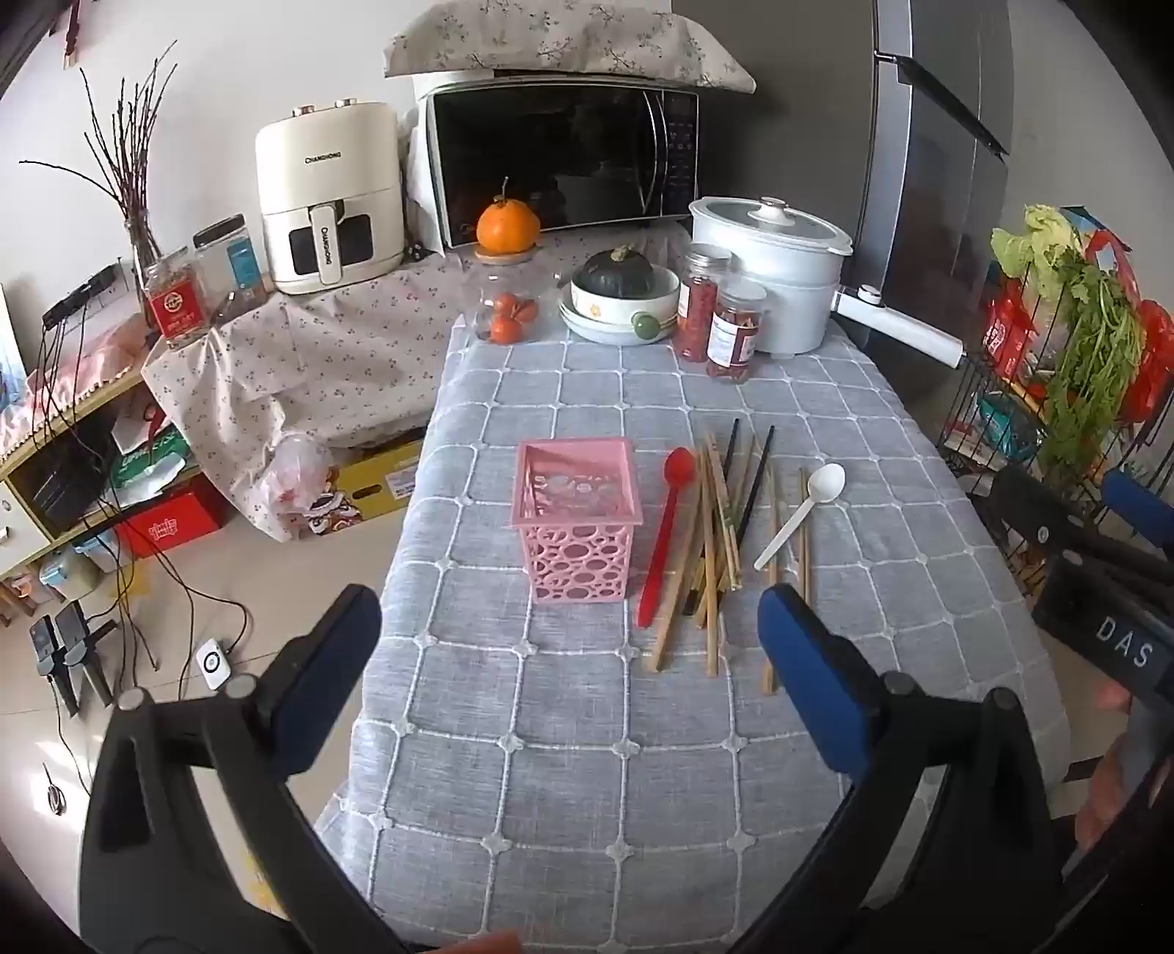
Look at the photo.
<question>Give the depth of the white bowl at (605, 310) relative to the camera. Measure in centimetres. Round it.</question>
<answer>54 centimetres.</answer>
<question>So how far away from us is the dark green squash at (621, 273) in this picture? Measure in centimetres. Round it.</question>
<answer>54 centimetres.</answer>
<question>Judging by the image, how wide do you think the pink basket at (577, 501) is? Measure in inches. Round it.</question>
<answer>3 inches.</answer>
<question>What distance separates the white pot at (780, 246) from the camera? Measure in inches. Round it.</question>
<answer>18 inches.</answer>
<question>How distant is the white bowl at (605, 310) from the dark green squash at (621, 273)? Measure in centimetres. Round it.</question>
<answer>6 centimetres.</answer>
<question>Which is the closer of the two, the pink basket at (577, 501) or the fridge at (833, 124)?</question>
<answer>The pink basket.</answer>
